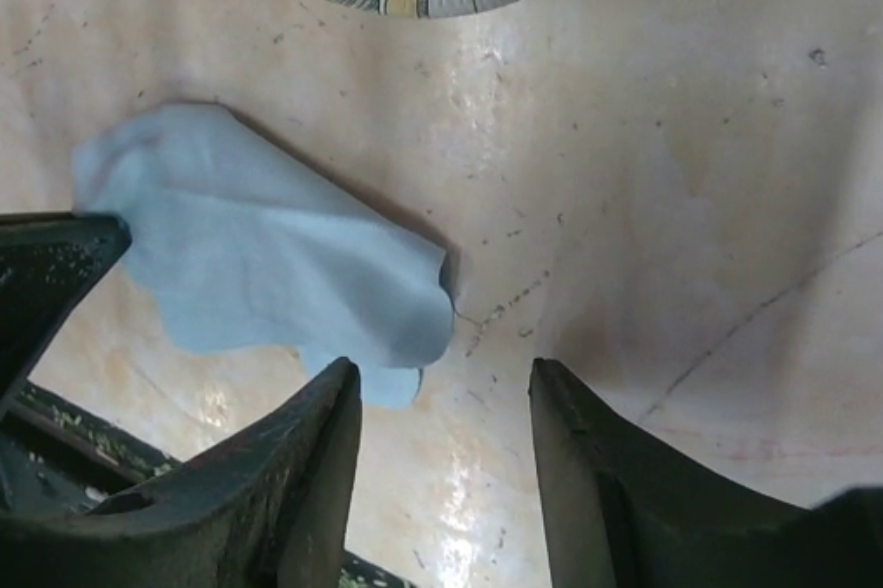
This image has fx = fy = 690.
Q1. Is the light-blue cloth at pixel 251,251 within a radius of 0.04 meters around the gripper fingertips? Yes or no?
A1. no

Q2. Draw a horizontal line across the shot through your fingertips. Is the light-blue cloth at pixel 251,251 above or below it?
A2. above

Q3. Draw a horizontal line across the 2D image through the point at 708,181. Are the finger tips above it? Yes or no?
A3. no

